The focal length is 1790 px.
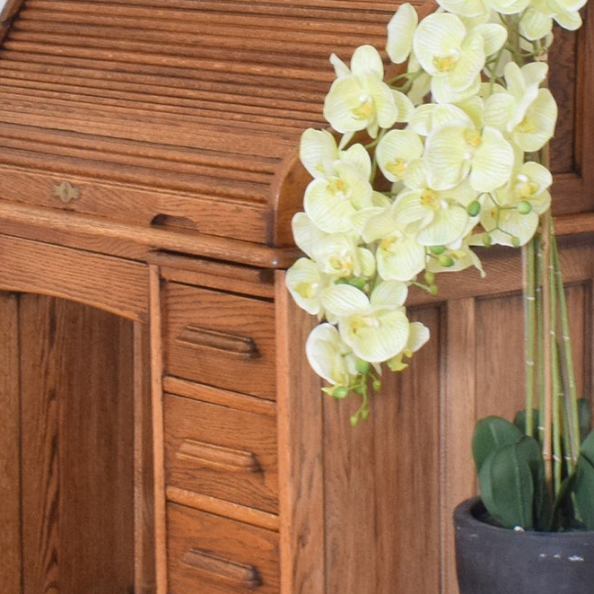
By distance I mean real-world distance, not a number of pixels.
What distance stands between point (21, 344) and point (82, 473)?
252 millimetres

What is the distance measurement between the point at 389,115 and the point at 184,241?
1.33 ft

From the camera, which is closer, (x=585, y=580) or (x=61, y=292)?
(x=585, y=580)

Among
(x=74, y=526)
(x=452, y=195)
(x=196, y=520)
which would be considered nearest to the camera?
(x=452, y=195)

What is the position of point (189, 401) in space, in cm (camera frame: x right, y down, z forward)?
(-14, 14, 234)

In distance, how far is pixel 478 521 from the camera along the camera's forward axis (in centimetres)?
219

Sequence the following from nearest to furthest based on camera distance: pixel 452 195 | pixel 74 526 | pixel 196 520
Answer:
pixel 452 195 < pixel 196 520 < pixel 74 526

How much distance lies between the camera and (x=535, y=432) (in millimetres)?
2247

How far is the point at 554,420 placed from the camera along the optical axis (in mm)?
2189

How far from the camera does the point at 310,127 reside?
230cm

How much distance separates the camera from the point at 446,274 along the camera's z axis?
2.30 m

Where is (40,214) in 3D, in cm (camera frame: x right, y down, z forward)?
(-36, -12, 253)

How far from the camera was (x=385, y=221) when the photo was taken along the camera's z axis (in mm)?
1988

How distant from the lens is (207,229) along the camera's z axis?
7.58ft

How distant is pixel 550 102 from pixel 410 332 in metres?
0.30

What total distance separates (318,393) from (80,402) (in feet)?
2.28

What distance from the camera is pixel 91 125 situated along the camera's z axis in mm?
2564

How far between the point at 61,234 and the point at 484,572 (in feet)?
2.67

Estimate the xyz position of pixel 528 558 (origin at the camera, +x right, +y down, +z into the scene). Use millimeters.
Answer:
(274, 310, 2117)

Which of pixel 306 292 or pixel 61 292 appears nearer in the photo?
pixel 306 292

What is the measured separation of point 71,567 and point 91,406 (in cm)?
26

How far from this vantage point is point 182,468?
2.37 metres

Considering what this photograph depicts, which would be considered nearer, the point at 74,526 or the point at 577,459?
the point at 577,459
